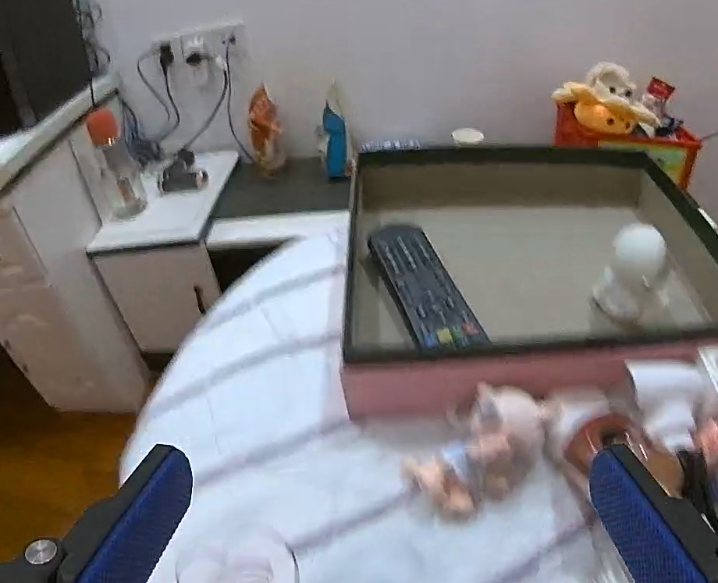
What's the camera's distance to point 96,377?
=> 1.064 meters
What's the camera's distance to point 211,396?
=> 0.295 meters
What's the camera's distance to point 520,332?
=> 0.311 meters
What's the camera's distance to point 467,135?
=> 1.093 meters
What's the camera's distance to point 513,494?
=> 0.229 meters
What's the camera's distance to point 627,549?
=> 0.079 meters
